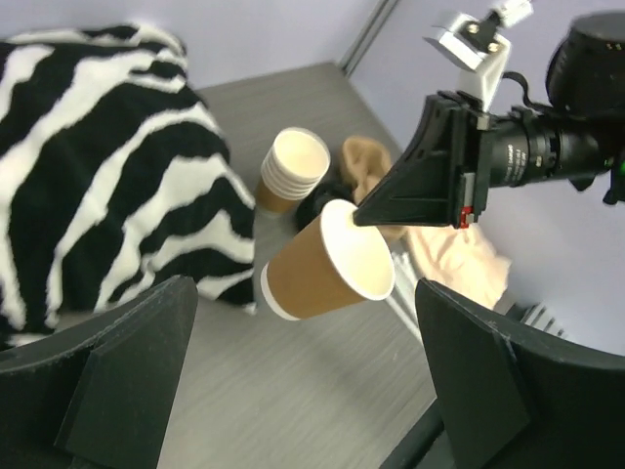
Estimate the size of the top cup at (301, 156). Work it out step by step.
Actual size ≈ 8.8 cm
Edge pixels: (273, 142), (327, 169)
Size in the image = sqrt((327 - 273)^2 + (169 - 142)^2) = 60 px
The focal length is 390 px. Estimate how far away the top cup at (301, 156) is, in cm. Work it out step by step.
Depth = focal length * actual size / size in the image = 390 * 8.8 / 60 = 57.2 cm
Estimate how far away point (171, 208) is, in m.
0.448
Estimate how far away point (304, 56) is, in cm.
83.9
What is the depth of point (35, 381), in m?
0.062
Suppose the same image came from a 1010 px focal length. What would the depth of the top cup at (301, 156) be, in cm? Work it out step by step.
Depth = focal length * actual size / size in the image = 1010 * 8.8 / 60 = 148.1 cm
